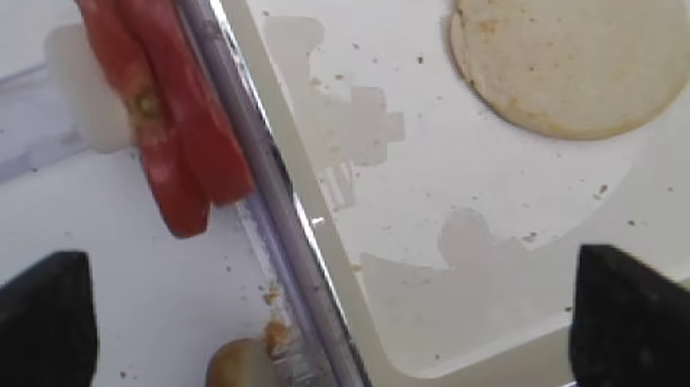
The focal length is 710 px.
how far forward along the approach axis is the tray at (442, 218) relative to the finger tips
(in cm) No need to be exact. 14 centimeters
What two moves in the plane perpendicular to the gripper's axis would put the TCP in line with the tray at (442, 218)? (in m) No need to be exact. Right by 0.04 meters, down by 0.06 meters
